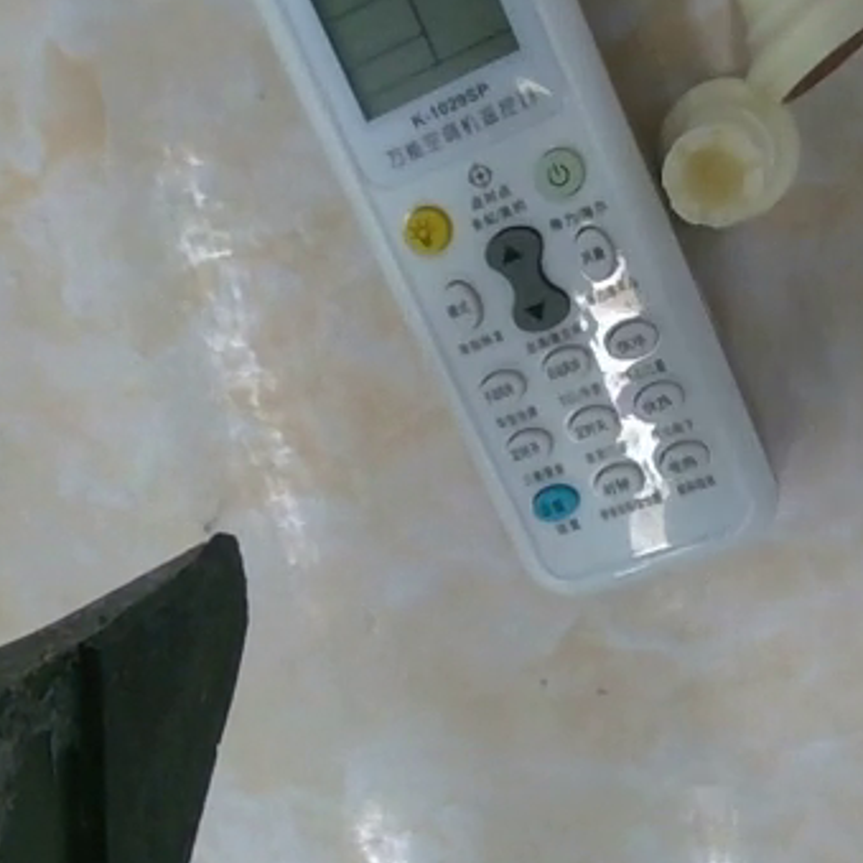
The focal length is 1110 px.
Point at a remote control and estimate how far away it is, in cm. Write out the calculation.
Position in the image: (505, 199)
Opposite edges: (379, 257), (637, 149)
Size in the image = sqrt((637 - 379)**2 + (257 - 149)**2) = 280 px
Physical size ~ 4.8 cm
Distance = focal length * physical size / size in the image = 1110 * 4.8 / 280 = 19.0 cm
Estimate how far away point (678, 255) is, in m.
0.184
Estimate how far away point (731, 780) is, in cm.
23.9
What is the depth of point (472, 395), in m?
0.196
